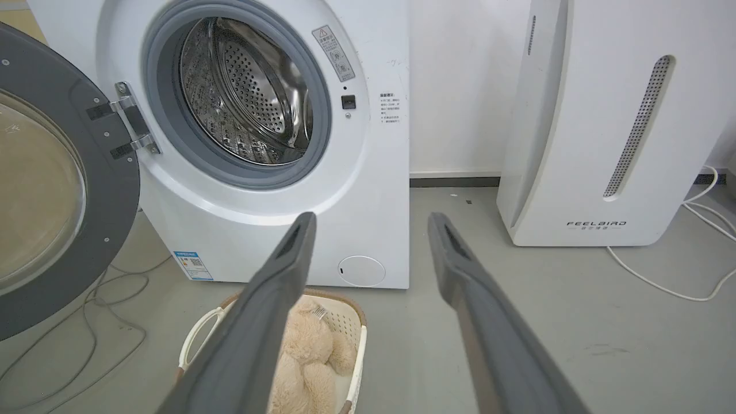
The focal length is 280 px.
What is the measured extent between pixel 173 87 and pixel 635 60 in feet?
2.796

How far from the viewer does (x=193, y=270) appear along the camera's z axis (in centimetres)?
75.3

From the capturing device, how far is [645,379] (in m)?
0.497

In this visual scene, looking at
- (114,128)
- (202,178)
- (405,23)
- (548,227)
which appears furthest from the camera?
(548,227)

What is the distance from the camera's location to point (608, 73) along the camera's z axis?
1.633 ft

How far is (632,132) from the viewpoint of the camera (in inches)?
21.96

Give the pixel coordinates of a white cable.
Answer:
(655,285)

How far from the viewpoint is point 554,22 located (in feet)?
1.680

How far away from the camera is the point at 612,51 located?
47.7 cm

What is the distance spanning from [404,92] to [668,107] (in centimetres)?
53.1

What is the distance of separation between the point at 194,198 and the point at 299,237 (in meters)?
0.626

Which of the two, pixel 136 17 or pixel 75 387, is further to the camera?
pixel 75 387

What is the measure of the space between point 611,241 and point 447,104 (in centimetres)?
60.7

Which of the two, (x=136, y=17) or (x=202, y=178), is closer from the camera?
(x=136, y=17)

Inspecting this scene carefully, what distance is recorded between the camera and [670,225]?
31.33 inches

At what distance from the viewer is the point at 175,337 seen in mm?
670

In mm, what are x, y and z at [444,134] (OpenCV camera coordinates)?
(271, -235, 973)

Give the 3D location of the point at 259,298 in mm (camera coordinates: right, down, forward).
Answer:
(-27, 25, 72)
